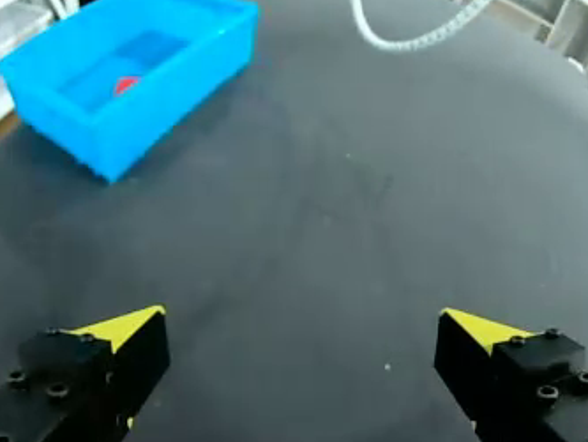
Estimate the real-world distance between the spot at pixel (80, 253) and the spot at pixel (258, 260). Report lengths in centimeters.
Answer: 13.1 centimeters.
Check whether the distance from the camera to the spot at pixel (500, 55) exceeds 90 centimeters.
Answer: No.
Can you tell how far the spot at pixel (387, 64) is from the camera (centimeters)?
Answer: 44.0 centimeters.
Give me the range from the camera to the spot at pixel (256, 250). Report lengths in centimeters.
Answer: 26.4 centimeters.
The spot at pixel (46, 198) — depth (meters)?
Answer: 0.257 meters.
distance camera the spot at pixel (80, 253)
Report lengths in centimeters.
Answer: 23.8 centimeters.
